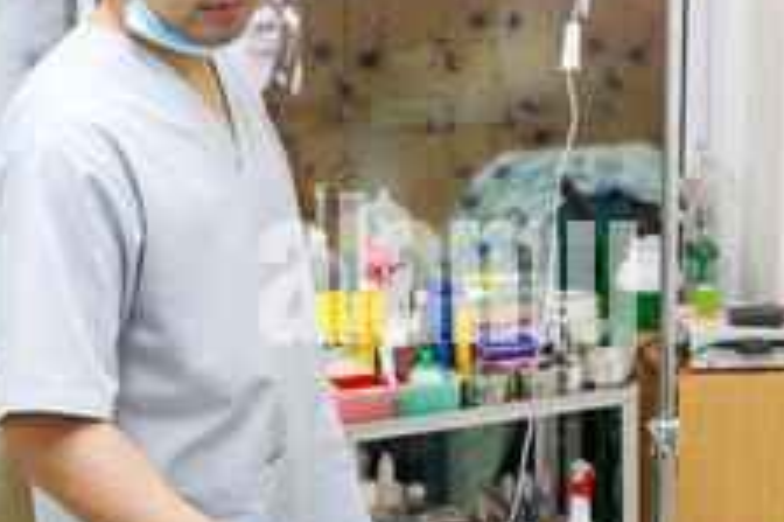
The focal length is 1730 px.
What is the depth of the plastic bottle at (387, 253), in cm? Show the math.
Opposite edges: (388, 190), (388, 319)
Real span ~ 25.9 cm
Span in pixels = 319 - 190 = 129 px
Depth = focal length * real span / span in pixels = 1730 * 25.9 / 129 = 347.3 cm
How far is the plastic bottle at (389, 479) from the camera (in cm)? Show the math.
Opposite edges: (388, 452), (389, 513)
Real span ~ 11.4 cm
Span in pixels = sqrt((389 - 388)**2 + (513 - 452)**2) = 61 px
Depth = focal length * real span / span in pixels = 1730 * 11.4 / 61 = 323.3 cm
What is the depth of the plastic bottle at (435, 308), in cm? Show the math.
Opposite edges: (444, 265), (441, 339)
Real span ~ 13.9 cm
Span in pixels = sqrt((444 - 441)**2 + (339 - 265)**2) = 74 px
Depth = focal length * real span / span in pixels = 1730 * 13.9 / 74 = 325.0 cm
